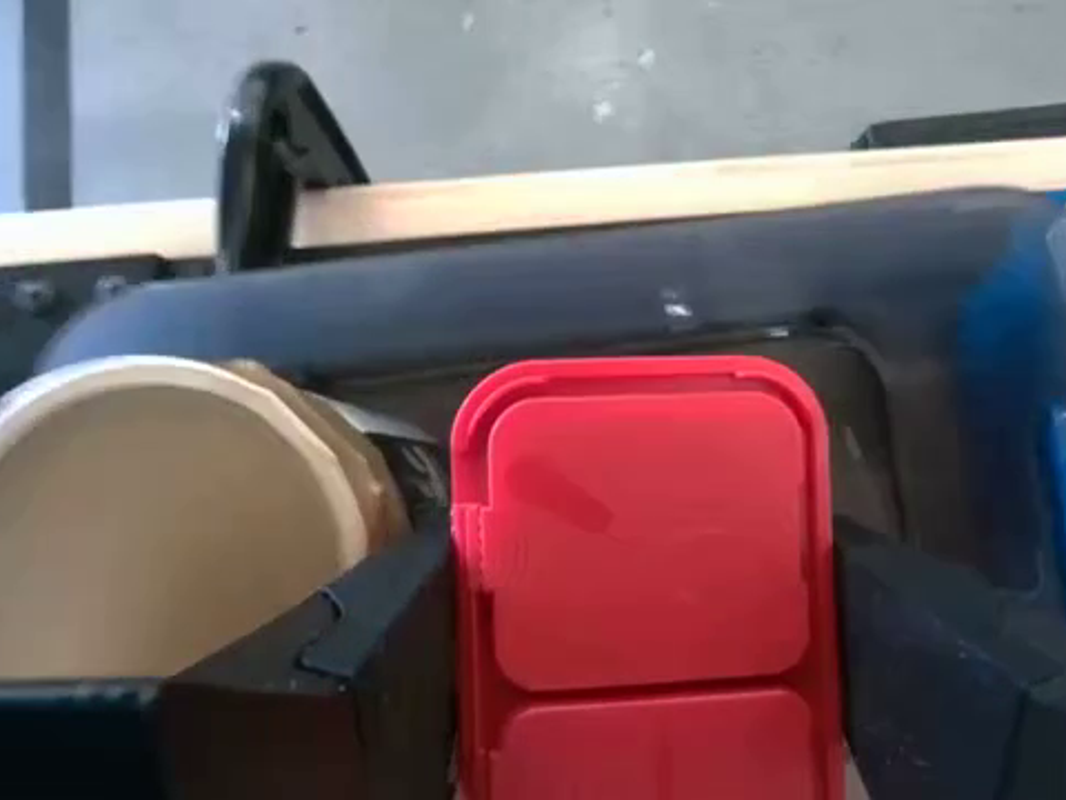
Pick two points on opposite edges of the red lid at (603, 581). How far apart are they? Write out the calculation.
True size ≈ 4.6 cm
Endpoints: (460, 586), (828, 574)
Size in pixels = √((828 − 460)² + (586 − 574)²) = 368 px
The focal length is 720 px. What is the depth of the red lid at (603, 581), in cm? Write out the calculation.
Distance from the camera = focal length × true size / size in pixels = 720 × 4.6 / 368 = 9.0 cm
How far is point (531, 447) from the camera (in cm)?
8.4
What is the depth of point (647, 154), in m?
1.065
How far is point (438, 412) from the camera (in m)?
0.201
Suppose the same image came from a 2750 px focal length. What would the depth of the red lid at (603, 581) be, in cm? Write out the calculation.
Distance from the camera = focal length × true size / size in pixels = 2750 × 4.6 / 368 = 34.4 cm
